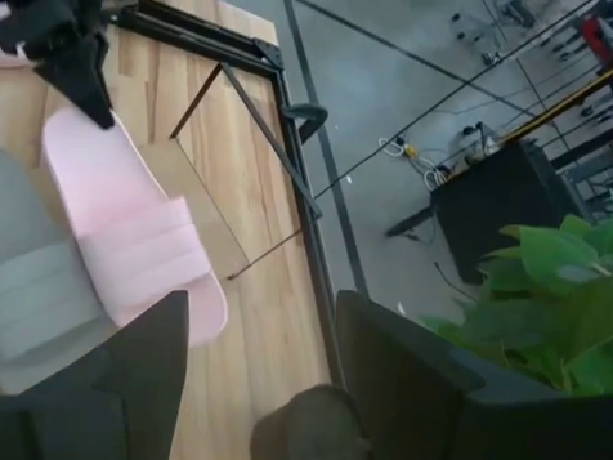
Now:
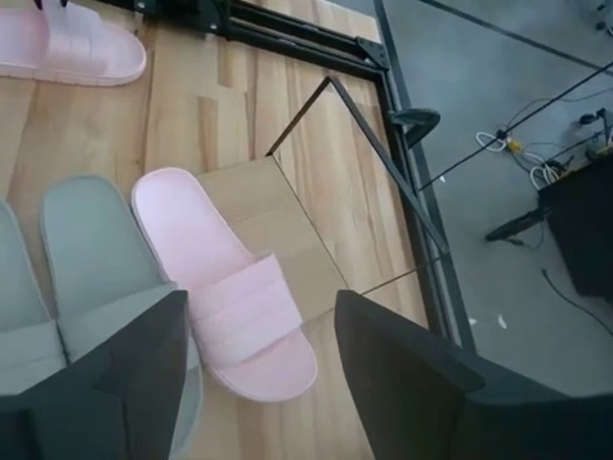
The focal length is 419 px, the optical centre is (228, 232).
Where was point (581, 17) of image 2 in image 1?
[462, 43]
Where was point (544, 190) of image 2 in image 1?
[435, 191]
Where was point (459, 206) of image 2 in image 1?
[363, 205]
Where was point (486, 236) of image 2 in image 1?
[386, 231]
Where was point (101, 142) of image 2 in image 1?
out of view
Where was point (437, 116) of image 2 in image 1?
[324, 112]
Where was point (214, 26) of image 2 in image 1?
[115, 18]
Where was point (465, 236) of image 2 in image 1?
[369, 231]
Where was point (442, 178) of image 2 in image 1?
[347, 177]
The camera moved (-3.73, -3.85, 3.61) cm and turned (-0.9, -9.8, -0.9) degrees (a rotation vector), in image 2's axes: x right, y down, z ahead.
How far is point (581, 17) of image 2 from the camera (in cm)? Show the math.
Match in image 1: (462, 43)
Lens distortion: small
Without the rotation = (462, 43) rotated by (0.9, 9.8, 0.9) degrees = (573, 16)
Disparity in x = 573 - 581 = -8 px, too small to triangulate
Estimated depth ~ 368.2 cm
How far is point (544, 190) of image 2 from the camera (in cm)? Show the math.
Match in image 1: (435, 191)
Lens distortion: small
Without the rotation = (435, 191) rotated by (0.9, 9.8, 0.9) degrees = (535, 184)
Disparity in x = 535 - 544 = -9 px, too small to triangulate
Estimated depth ~ 222.0 cm
